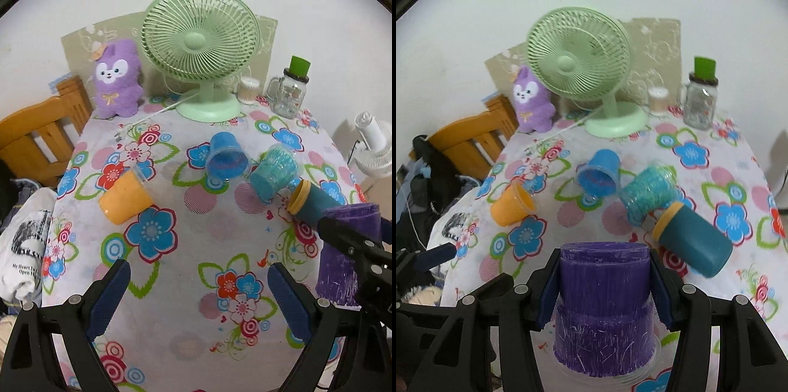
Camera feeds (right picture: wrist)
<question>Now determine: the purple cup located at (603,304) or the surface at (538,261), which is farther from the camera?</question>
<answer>I think the surface at (538,261).</answer>
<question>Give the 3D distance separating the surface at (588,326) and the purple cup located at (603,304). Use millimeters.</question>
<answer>Close to 13 millimeters.</answer>
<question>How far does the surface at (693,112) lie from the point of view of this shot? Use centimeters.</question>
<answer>Depth: 36.9 centimeters.</answer>
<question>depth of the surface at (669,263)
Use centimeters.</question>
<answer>Roughly 24.0 centimeters.</answer>
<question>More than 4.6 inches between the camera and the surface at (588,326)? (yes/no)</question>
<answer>no</answer>
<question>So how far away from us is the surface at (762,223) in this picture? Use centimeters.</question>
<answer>Its depth is about 22.5 centimeters.</answer>
